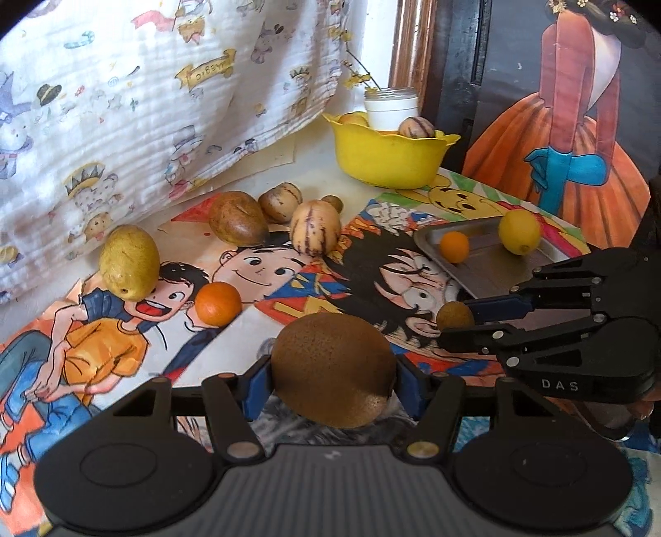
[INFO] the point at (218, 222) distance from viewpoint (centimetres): 27
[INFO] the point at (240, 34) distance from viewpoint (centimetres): 21
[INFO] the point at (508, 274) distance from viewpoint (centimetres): 30
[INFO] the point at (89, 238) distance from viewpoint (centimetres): 19
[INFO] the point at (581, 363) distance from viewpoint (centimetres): 10
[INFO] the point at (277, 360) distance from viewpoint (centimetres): 13
